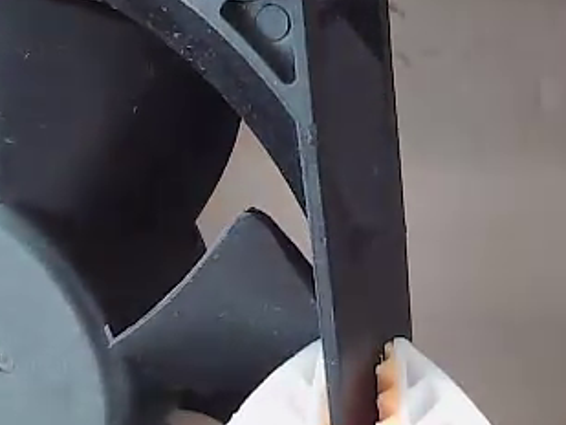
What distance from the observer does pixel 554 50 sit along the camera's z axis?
0.205m

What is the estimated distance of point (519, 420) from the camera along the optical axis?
227mm

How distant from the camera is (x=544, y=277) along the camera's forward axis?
0.714 feet

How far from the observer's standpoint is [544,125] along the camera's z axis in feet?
0.687

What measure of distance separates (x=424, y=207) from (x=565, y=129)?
1.42 inches

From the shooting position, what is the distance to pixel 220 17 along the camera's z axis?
0.383ft

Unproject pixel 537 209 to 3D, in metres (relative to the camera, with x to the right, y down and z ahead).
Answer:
(0.055, -0.001, 0.214)

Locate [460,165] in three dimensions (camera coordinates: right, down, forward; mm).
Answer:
(38, -10, 218)

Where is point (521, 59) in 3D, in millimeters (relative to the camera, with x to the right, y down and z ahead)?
(50, -32, 208)

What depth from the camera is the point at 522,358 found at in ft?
0.733

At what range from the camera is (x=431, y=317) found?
22.8 centimetres

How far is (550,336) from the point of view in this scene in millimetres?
220

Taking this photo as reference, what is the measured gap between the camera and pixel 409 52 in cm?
21.4
